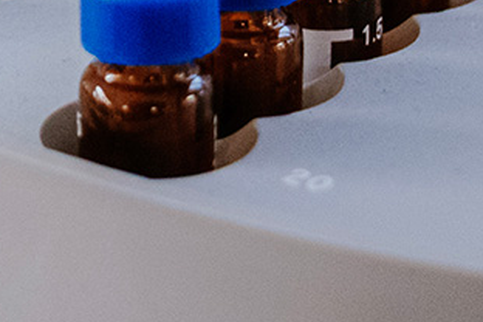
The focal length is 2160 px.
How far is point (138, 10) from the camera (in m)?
0.182
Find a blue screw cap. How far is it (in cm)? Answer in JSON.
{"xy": [149, 8], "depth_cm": 18.2}
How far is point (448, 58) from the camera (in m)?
0.211
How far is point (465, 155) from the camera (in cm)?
19.2
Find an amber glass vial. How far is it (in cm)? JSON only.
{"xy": [149, 64], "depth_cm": 18.5}
